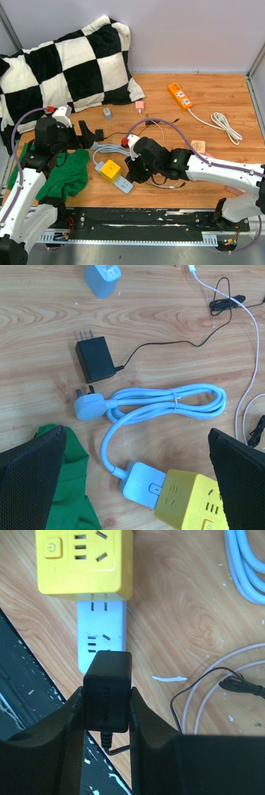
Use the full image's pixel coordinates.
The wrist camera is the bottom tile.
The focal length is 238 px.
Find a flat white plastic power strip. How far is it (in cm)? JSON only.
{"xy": [101, 635], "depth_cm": 22.1}
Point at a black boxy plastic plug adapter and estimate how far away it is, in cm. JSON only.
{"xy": [107, 673], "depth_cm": 12.7}
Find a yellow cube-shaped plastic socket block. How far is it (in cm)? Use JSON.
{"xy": [83, 560], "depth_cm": 15.5}
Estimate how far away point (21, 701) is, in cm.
28.3
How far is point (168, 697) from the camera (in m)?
0.244
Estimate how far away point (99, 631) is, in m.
0.221
